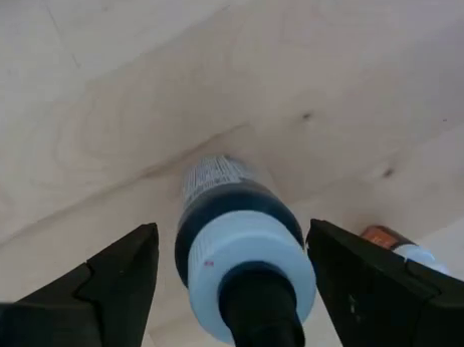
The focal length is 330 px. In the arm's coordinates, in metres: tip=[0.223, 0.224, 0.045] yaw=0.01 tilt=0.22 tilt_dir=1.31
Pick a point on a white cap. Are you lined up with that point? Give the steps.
White cap: pixel (243, 238)
Where the gripper would land: (230, 229)
Offset right in the image ≈ -0.003 m
Offset up in the image ≈ 0.011 m (measured in the arm's xy plane; from this camera angle, the point appears below the landing spot)
Image right, in the arm's axes = (cos(yaw), sin(yaw)) = (cos(0.01), sin(0.01)) = (1.000, 0.010)
Image up, in the arm's axes = (-sin(yaw), cos(yaw)) = (-0.010, 1.000)
Move = offset right × image right + offset up × image up = -0.003 × (1.000, 0.010) + 0.011 × (-0.010, 1.000) = (-0.003, 0.011) m
Goal = tip + move = (0.223, 0.224) + (-0.003, 0.011) = (0.220, 0.235) m
Distance to move = √((-0.003)² + 0.011²) = 0.011 m
Lined up (within 0.02 m)? 0.011 < 0.02, so yes
